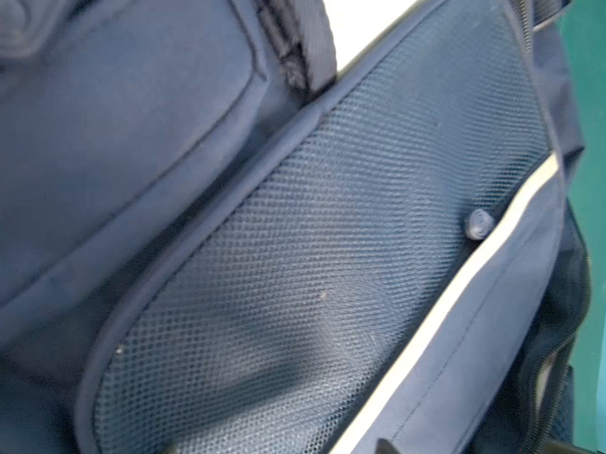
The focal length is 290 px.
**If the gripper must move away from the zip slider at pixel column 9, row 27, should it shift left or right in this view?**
right

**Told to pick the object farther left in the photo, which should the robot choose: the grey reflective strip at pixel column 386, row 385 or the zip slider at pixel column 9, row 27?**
the zip slider

